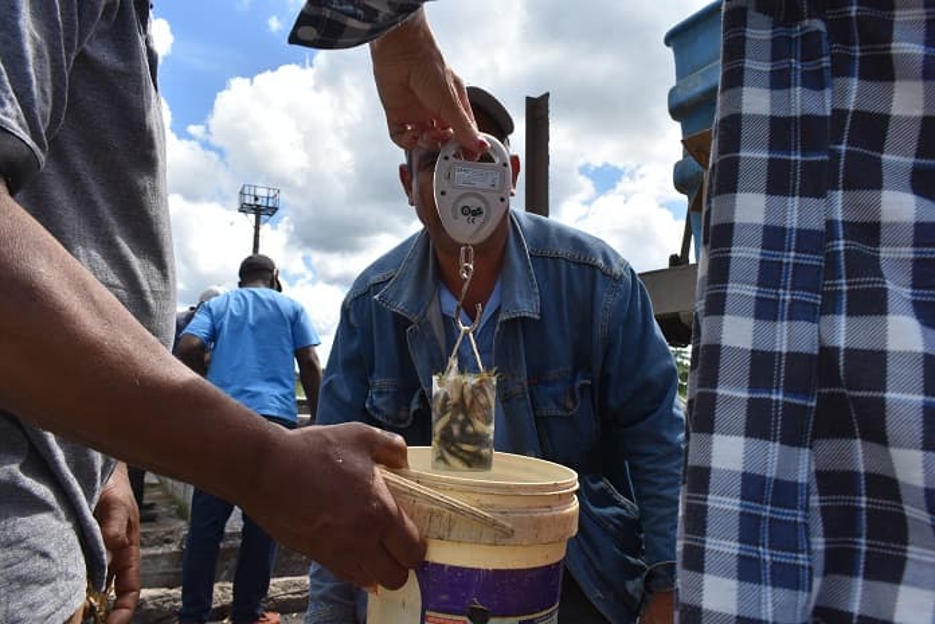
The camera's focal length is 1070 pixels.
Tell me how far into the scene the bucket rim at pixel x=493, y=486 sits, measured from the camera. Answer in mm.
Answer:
1516 mm.
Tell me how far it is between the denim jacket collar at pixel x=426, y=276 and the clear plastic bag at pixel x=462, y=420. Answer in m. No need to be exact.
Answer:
0.59 m.
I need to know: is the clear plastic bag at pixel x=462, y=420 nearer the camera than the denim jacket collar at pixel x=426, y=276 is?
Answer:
Yes.
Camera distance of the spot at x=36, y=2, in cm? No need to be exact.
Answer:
130 cm.
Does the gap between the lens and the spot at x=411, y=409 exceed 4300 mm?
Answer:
No.
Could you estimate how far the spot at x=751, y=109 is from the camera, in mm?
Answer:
1280 mm.
